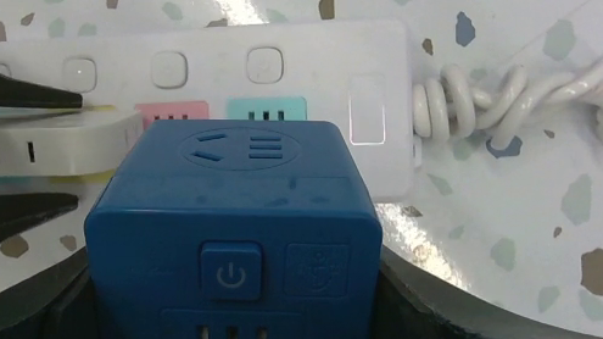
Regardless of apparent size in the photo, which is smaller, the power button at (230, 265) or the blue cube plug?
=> The power button.
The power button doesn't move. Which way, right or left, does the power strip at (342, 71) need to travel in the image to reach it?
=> Left.
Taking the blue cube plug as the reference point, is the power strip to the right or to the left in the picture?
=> Right.
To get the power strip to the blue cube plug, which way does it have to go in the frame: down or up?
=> Down.
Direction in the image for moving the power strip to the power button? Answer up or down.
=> Down.
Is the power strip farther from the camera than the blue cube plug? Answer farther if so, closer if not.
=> Farther.
